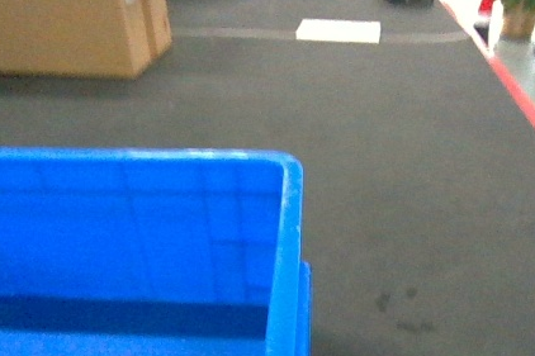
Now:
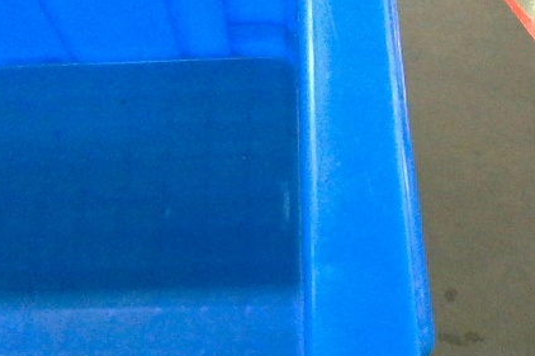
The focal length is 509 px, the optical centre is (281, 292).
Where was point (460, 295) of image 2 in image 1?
[418, 292]
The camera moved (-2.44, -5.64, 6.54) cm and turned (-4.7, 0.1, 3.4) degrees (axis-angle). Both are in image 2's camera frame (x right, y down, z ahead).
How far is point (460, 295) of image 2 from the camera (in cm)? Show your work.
Match in image 1: (418, 292)
Lens distortion: small
With the camera's turn undone = (418, 292) rotated by (4.7, -0.1, -3.4) degrees = (416, 242)
Disparity in y = 242 - 295 = -53 px
Pixels from centre = 242 - 292 = -50 px
Depth = (focal length · move down - pixels from centre · move ahead) / disparity = (509 · (-5.64) - (-50) · 6.54) / (-53) = (-2870.76 - (-327)) / (-53) = -2543.76 / (-53) = 48.0 cm
